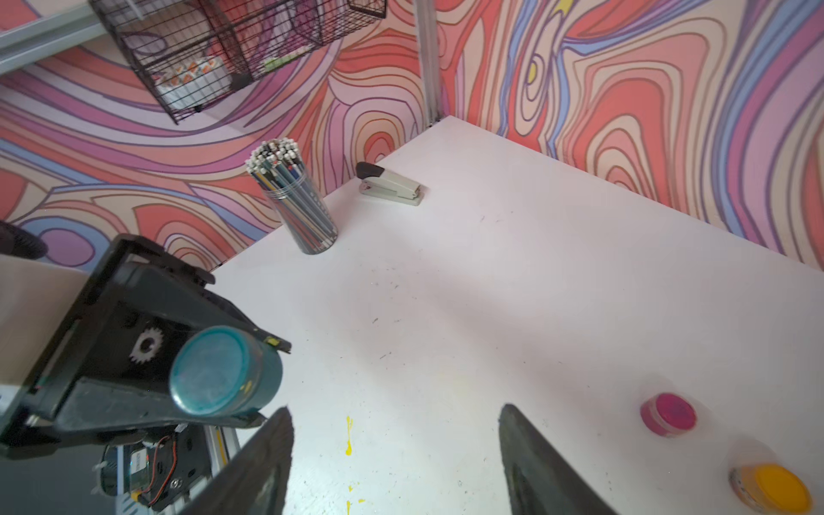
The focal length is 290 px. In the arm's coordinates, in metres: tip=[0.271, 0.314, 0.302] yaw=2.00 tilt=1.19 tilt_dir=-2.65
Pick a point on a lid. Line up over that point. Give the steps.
Lid: at (210, 367)
Spot straight below the gripper: (443, 496)
Error right in the image ≈ -0.079 m
Error up in the image ≈ 0.021 m
Image right, in the arm's axes = (cos(yaw), sin(yaw)) = (cos(2.00), sin(2.00)) = (-0.416, 0.909)
Image up, in the arm's axes = (-sin(yaw), cos(yaw)) = (-0.909, -0.416)
Move = error right × image right + error up × image up = -0.079 × (-0.416, 0.909) + 0.021 × (-0.909, -0.416) = (0.014, -0.081) m
New position = tip + move = (0.271, 0.314) + (0.014, -0.081) = (0.285, 0.233) m
Distance to move = √(0.014² + (-0.081)²) = 0.082 m
Lined up already (within 0.02 m)? 0.082 ≥ 0.02, so no
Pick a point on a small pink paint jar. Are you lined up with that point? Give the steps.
Small pink paint jar: at (667, 413)
Spot straight below the gripper: (443, 496)
Error right in the image ≈ 0.227 m
Error up in the image ≈ 0.056 m
Image right, in the arm's axes = (cos(yaw), sin(yaw)) = (cos(2.00), sin(2.00)) = (-0.416, 0.909)
Image up, in the arm's axes = (-sin(yaw), cos(yaw)) = (-0.909, -0.416)
Move = error right × image right + error up × image up = 0.227 × (-0.416, 0.909) + 0.056 × (-0.909, -0.416) = (-0.145, 0.183) m
New position = tip + move = (0.271, 0.314) + (-0.145, 0.183) = (0.126, 0.497) m
Distance to move = √((-0.145)² + 0.183²) = 0.233 m
Lined up (within 0.02 m)? 0.233 ≥ 0.02, so no
